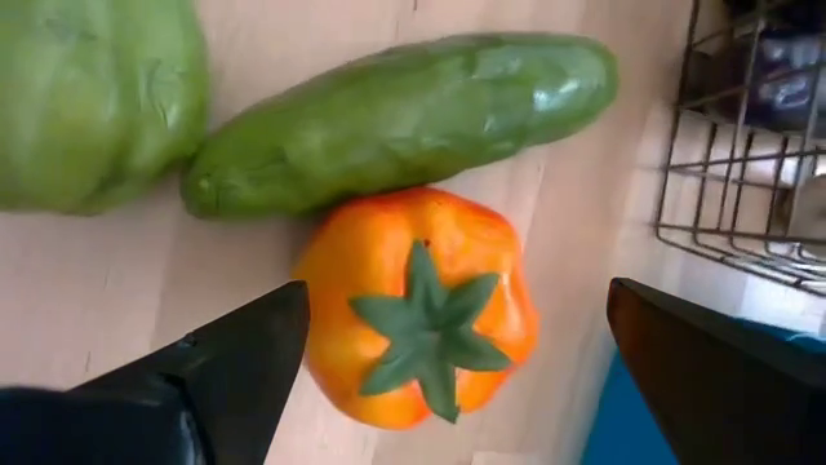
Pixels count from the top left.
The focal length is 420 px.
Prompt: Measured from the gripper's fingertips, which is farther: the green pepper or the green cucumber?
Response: The green pepper.

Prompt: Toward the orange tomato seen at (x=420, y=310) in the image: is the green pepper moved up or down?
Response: Down.

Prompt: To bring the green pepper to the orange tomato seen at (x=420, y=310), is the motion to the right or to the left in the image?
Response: Right.

